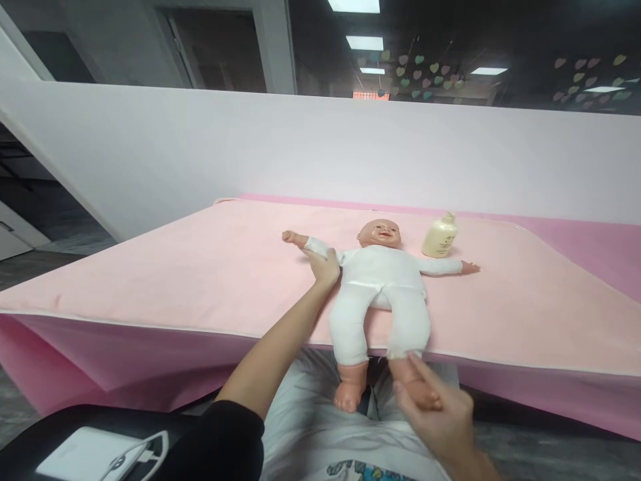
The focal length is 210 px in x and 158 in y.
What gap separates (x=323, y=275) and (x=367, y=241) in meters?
0.17

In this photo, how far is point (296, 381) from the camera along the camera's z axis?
474 mm

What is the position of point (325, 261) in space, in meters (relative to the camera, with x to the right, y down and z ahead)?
(0.014, 0.059, 0.457)

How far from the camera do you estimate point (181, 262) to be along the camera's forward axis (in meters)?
0.58

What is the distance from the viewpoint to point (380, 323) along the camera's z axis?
0.35 metres

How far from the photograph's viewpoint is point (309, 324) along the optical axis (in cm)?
35.7

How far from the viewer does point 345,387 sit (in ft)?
0.94

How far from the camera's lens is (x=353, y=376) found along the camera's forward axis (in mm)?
287

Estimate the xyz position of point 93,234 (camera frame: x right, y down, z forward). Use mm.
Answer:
(-1633, -54, 1908)

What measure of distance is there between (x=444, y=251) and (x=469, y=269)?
88 millimetres

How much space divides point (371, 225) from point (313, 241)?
0.547 feet

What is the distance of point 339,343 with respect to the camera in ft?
1.01

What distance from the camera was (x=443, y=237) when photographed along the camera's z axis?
19.21 inches

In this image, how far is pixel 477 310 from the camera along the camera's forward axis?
347 mm

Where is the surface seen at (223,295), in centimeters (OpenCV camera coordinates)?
(-18.7, 14.5, 46.2)

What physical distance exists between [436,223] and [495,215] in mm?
631

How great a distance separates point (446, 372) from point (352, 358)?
16.05 inches

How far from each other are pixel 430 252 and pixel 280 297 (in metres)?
0.41
